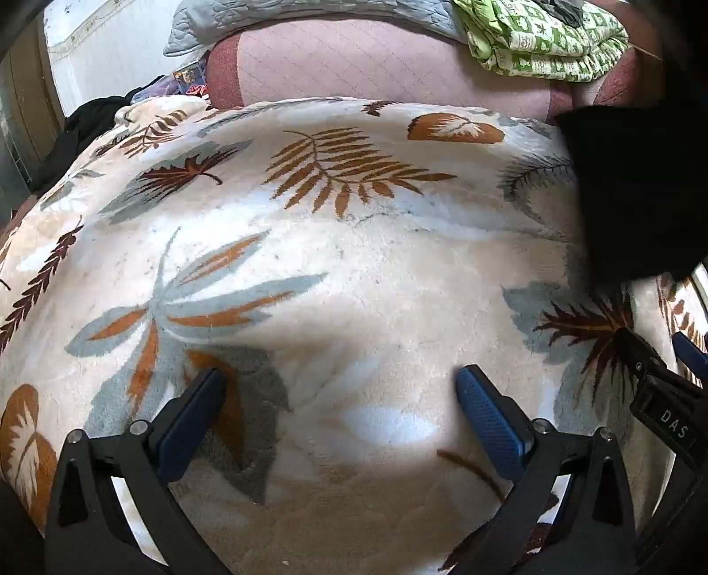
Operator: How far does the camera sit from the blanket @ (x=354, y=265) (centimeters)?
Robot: 13.7 cm
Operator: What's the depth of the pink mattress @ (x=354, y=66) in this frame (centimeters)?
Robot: 35.5 cm
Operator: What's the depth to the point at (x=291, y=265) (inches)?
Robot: 5.5 in
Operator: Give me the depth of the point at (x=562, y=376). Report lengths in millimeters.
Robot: 93 mm
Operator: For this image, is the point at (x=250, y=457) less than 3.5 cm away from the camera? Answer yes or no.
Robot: No
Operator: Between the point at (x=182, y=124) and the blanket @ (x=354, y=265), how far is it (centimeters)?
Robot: 44.0 cm
